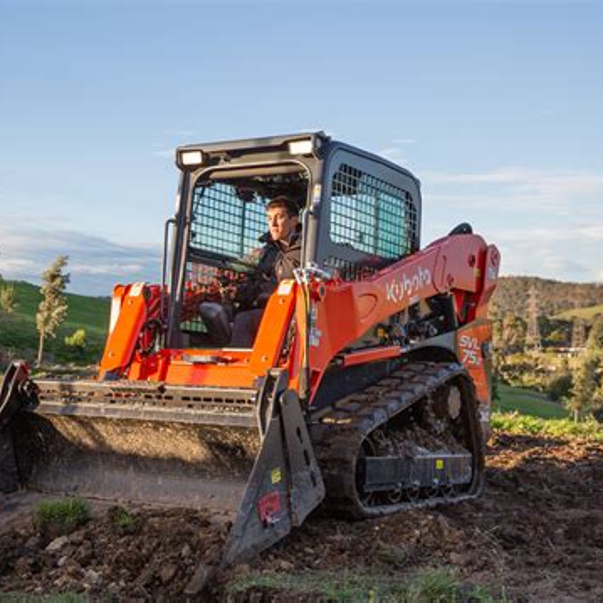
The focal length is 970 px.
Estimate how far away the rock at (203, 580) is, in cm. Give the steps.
Endpoints: (212, 565), (193, 595)
Real span ~ 20.8 cm
Span in the image = sqrt((212 - 193)**2 + (595 - 565)**2) = 36 px
Depth = focal length * real span / span in the image = 970 * 20.8 / 36 = 560.4 cm
